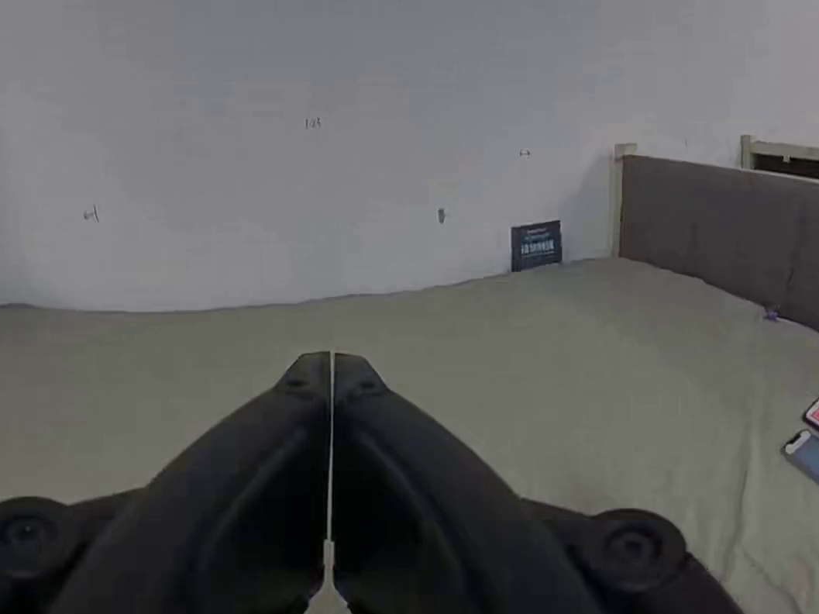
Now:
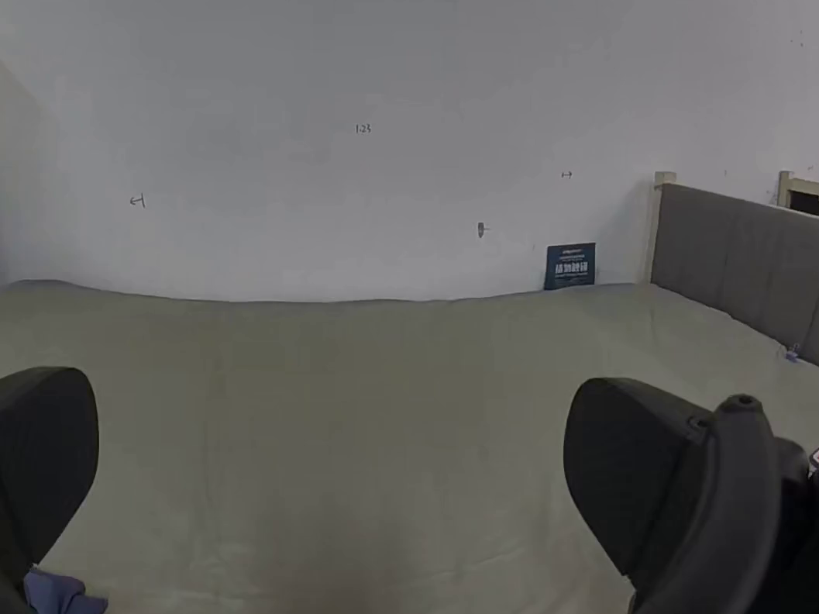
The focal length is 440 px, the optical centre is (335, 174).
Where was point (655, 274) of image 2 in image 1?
[624, 247]
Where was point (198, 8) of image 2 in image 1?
[138, 13]
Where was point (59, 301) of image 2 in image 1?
[20, 324]
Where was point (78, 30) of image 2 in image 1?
[20, 45]
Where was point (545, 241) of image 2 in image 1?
[508, 222]
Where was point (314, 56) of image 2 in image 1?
[259, 52]
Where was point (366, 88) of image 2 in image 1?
[313, 82]
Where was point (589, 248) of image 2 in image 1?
[554, 226]
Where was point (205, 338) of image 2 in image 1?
[169, 350]
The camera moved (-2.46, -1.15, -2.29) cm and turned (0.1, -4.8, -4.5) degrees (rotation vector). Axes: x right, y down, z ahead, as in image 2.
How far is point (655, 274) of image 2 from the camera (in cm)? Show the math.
Same point in image 1: (624, 247)
Lens distortion: too large to triangulate
Depth ~ 108.5 cm
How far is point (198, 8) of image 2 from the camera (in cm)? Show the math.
Same point in image 1: (138, 13)
Lens distortion: too large to triangulate
Depth ~ 110.7 cm
